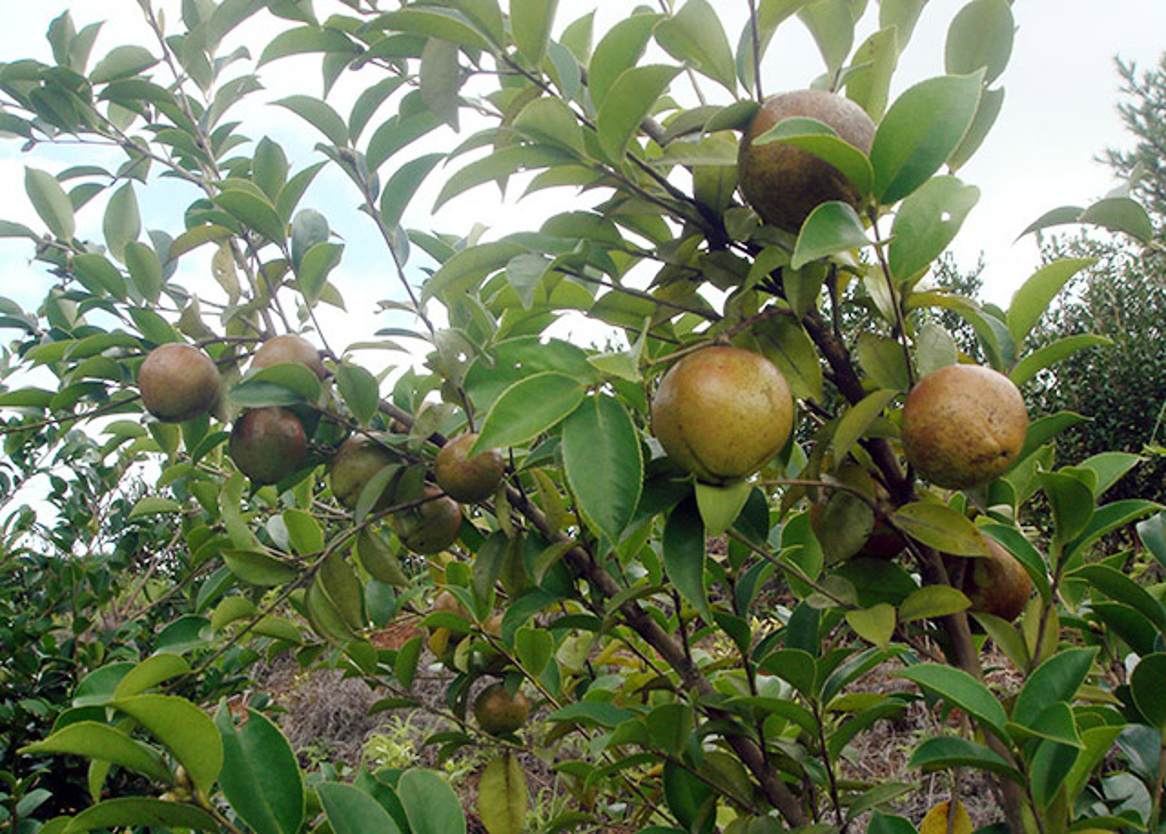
[request] Does a 4 inches opening suffice to grasp the yellow-green fruit at (x=722, y=414) across its width?
[reply] yes
